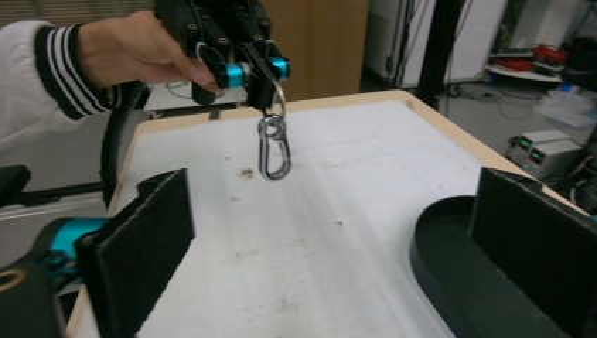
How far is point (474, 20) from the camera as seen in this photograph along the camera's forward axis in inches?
84.56

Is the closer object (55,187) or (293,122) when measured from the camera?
(293,122)

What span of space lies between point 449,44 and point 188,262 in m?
1.351

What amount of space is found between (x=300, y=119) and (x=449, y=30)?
1.008 metres

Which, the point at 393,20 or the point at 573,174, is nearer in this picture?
the point at 573,174

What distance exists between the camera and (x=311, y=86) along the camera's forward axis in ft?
6.722

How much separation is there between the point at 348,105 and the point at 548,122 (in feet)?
6.627

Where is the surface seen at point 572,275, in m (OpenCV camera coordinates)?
(0.057, 0.022, 0.064)

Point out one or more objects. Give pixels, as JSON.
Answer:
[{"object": "carabiner", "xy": [273, 149]}]

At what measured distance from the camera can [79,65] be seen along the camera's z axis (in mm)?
266

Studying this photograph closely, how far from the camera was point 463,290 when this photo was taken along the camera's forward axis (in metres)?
0.283

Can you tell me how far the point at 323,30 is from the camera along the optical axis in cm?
187.2

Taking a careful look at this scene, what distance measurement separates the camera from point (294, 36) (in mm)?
1844

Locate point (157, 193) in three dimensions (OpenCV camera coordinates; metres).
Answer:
(-0.031, 0.005, 0.068)

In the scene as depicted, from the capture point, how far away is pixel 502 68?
2376 millimetres

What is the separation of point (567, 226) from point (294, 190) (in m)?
0.350

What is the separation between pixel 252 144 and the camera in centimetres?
50.5

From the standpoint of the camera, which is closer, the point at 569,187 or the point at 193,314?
the point at 193,314
